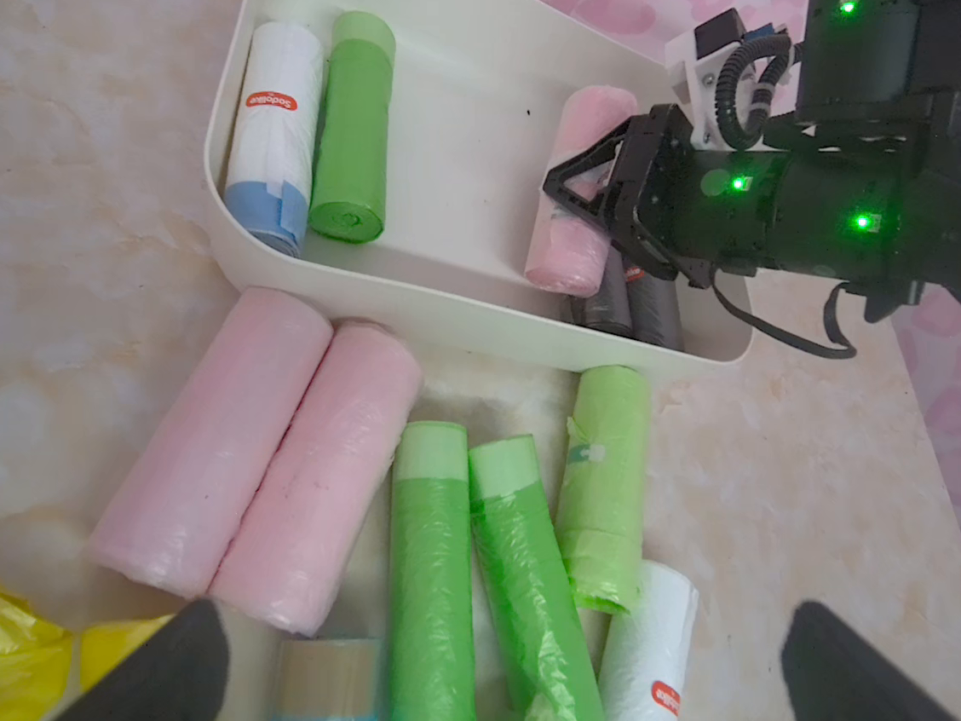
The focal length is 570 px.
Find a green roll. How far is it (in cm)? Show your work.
Location: (353, 124)
Opposite edges: (345, 242), (361, 12)
Span in the image = √((361 − 345)² + (242 − 12)²) = 231 px
Actual span ≈ 14.9 cm
Distance from the camera = focal length × actual span ÷ span in the image = 570 × 14.9 ÷ 231 = 36.8 cm
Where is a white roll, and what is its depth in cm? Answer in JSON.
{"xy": [275, 124], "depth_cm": 31.5}
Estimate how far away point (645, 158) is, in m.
0.299
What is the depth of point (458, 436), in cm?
30.4
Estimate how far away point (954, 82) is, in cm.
21.2
